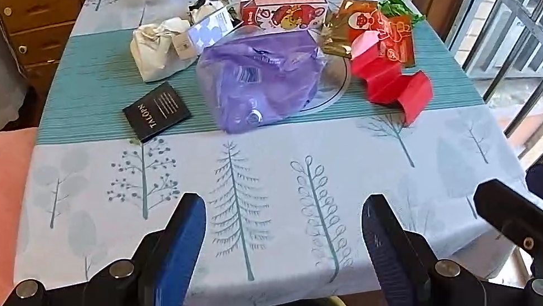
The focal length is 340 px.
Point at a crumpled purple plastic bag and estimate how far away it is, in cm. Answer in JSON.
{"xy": [263, 78], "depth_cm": 38.8}
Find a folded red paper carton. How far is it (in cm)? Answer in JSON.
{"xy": [390, 81], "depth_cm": 47.0}
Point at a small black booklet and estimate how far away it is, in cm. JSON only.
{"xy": [157, 112], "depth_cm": 41.4}
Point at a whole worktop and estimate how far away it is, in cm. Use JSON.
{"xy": [133, 199], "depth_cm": 34.7}
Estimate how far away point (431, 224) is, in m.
0.35
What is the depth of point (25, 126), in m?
1.14
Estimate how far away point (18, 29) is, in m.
0.92
